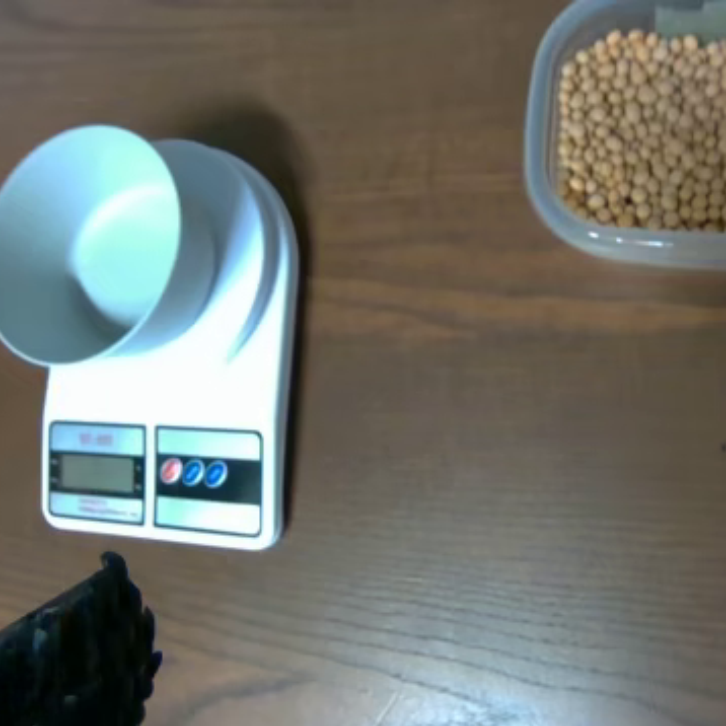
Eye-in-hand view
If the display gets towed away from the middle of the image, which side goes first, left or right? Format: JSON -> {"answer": "left"}
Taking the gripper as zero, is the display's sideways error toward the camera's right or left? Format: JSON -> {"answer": "left"}
